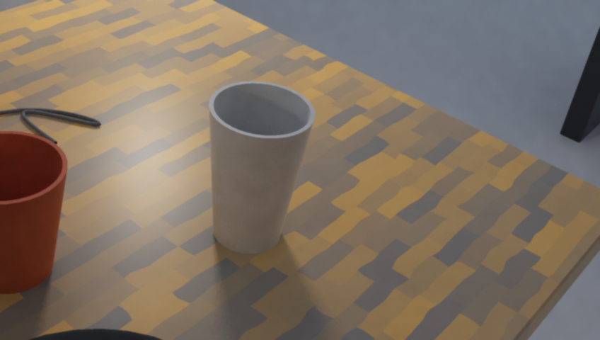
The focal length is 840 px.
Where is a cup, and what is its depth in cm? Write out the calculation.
Position in the image: (255, 161)
Endpoints: (262, 81), (262, 251)
Apparent size = 251 − 81 = 170 px
Physical size ≈ 12.3 cm
Distance from the camera = focal length × physical size / apparent size = 840 × 12.3 / 170 = 60.8 cm
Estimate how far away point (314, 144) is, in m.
0.740
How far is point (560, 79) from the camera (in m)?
2.467
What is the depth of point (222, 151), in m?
0.560
